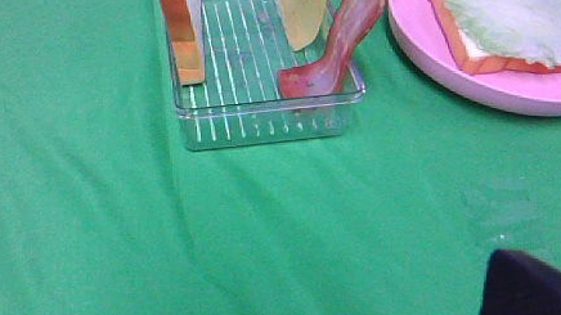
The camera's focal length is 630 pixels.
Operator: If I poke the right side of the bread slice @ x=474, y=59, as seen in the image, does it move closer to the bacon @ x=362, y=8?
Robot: Yes.
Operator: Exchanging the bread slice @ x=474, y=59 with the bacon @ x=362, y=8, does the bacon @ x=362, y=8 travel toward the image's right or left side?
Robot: Right.
